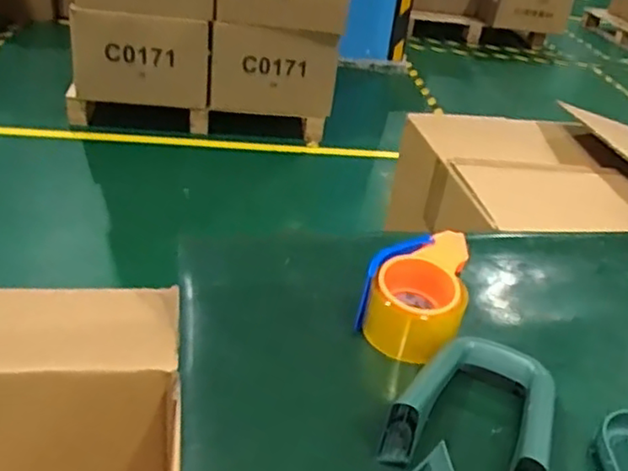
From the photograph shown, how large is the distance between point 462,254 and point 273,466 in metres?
0.283

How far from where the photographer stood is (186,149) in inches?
94.63

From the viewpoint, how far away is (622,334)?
2.355ft

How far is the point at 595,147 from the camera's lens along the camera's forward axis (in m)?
1.153

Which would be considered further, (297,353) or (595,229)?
(595,229)

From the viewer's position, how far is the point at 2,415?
0.579 meters

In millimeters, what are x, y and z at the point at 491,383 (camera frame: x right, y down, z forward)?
(167, 140, 603)

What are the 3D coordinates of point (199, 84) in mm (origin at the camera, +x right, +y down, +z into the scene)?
(-430, -568, 2461)

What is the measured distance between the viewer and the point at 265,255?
2.511 ft

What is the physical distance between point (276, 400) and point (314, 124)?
2.127 metres

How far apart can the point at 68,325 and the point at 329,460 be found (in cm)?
30.1

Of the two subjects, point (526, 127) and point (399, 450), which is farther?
point (526, 127)

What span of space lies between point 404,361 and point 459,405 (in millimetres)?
82

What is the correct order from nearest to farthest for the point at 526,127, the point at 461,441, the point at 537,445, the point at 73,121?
the point at 537,445
the point at 461,441
the point at 526,127
the point at 73,121

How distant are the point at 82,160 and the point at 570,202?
1.712 meters

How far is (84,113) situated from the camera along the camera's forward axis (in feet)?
8.039

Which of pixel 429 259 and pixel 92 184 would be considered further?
pixel 92 184

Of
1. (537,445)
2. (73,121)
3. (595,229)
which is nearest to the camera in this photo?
(537,445)

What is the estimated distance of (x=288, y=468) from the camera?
1.717 feet

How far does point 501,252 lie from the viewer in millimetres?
801

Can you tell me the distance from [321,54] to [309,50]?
0.054 meters

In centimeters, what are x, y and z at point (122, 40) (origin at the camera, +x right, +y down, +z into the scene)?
(-67.8, -69.5, 233.8)

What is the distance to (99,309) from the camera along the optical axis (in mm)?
689
